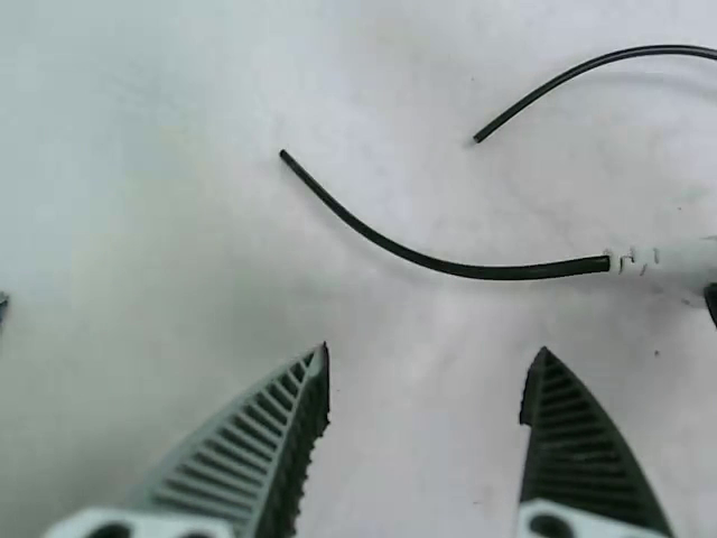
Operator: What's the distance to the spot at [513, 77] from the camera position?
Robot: 0.174 m
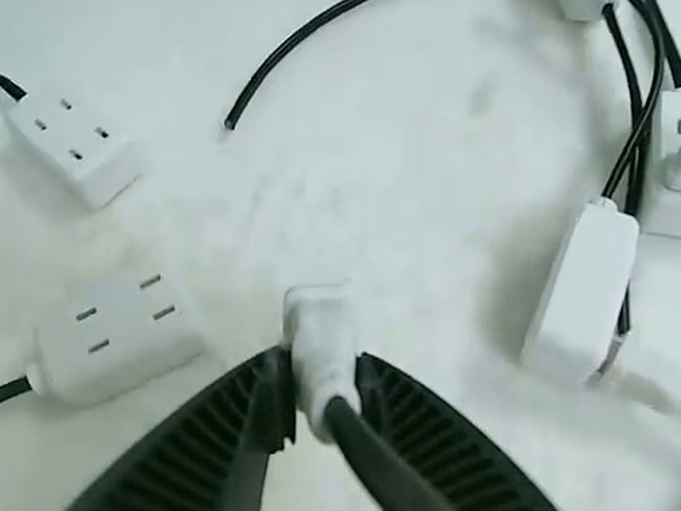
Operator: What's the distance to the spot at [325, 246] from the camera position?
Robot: 0.239 m
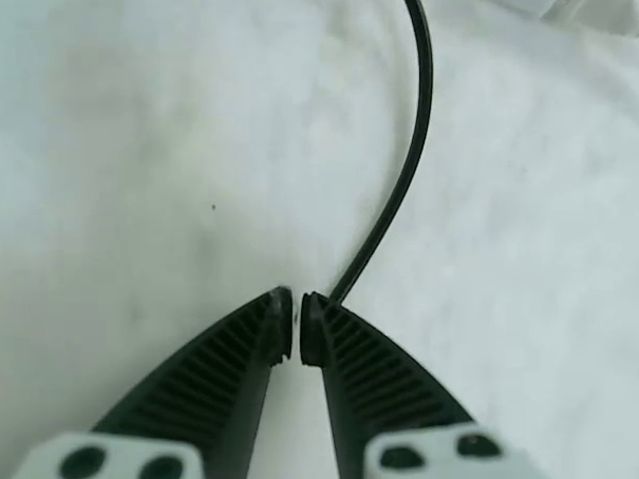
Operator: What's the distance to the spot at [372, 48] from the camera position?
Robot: 0.152 m
